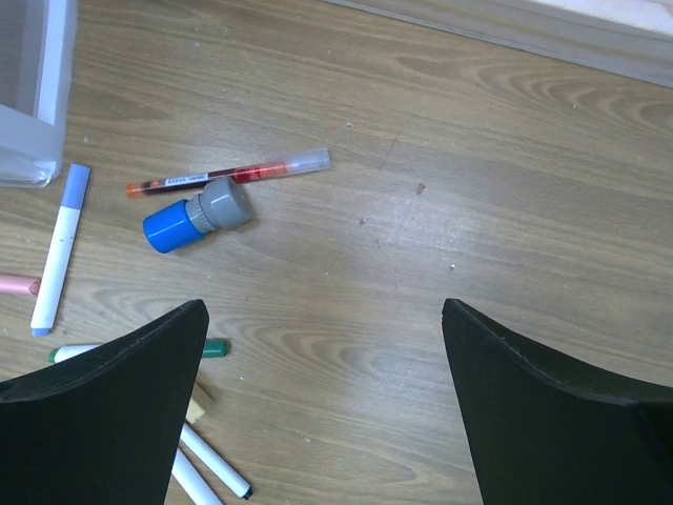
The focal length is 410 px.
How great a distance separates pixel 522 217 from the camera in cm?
29.1

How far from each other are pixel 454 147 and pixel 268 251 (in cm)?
15.0

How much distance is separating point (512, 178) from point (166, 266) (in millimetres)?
253

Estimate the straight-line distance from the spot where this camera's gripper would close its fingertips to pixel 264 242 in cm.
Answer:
15.3

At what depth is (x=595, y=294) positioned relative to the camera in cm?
29.3

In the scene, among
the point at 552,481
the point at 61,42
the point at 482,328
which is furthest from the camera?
the point at 61,42

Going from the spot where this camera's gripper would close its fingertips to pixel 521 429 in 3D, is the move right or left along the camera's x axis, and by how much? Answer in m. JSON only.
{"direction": "right", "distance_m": 0.044}

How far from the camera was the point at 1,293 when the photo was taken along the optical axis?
0.293m

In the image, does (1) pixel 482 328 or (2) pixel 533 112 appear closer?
(1) pixel 482 328

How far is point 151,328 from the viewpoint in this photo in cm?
11.5

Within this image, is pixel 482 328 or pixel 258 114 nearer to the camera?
pixel 482 328

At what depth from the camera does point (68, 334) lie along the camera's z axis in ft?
0.961

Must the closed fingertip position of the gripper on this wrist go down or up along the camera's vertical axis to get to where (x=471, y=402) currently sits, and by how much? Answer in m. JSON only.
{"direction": "down", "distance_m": 0.023}

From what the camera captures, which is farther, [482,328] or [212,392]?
[212,392]

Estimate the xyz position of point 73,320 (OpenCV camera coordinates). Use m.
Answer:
(-0.191, 0.047, 0.293)

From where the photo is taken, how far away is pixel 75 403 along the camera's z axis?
0.075 m

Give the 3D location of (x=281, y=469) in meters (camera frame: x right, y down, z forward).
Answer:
(-0.042, 0.155, 0.295)

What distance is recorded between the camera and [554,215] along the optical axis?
29.1 centimetres

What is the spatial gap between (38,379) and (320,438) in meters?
0.243

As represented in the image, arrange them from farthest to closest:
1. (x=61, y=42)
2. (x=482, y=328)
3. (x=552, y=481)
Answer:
(x=61, y=42) > (x=482, y=328) > (x=552, y=481)

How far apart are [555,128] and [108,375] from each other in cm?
30.9

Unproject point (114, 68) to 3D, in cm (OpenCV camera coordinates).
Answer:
(-15.9, -13.1, 28.9)

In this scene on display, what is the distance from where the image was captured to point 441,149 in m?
0.290

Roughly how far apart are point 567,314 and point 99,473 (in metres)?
0.298

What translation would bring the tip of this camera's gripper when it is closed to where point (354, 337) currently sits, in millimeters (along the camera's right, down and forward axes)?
(17, 39, 144)

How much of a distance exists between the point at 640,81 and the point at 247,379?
35.0cm

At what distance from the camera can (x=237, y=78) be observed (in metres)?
0.289
